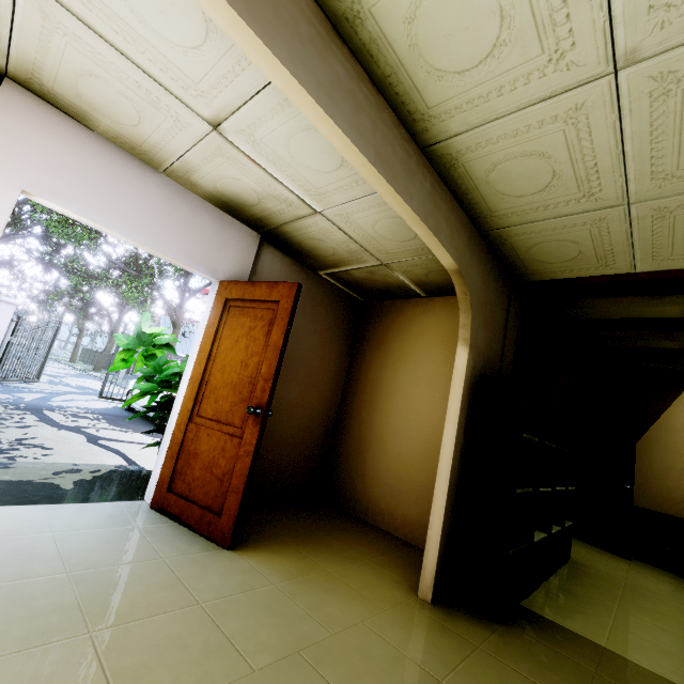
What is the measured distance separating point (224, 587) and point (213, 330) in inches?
78.7

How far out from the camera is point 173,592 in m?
1.86

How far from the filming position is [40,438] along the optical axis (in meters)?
5.58

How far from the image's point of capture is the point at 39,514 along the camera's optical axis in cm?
237

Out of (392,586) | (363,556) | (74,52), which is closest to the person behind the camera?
(74,52)

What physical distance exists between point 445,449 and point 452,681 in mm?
1288

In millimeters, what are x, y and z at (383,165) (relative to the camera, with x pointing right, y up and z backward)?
(222, 953, -1842)

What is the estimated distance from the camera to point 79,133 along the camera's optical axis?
8.29ft

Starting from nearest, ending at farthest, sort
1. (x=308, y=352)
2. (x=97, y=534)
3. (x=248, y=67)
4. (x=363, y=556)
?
(x=248, y=67) < (x=97, y=534) < (x=363, y=556) < (x=308, y=352)

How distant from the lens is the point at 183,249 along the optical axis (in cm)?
309

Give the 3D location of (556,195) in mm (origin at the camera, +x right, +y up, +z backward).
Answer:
(1407, 965, -2246)

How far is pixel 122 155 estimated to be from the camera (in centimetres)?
273

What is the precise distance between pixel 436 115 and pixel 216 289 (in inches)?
95.3

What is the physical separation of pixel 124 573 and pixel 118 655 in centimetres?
64

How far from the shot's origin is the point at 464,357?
273 cm

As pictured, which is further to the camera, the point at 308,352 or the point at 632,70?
the point at 308,352

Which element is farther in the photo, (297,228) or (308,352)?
(308,352)

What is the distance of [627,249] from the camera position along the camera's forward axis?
262cm

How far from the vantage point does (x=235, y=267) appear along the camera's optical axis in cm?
348

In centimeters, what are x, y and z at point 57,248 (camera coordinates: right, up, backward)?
(-2197, 721, -2638)

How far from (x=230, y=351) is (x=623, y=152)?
3026 millimetres

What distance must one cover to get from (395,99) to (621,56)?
974 millimetres
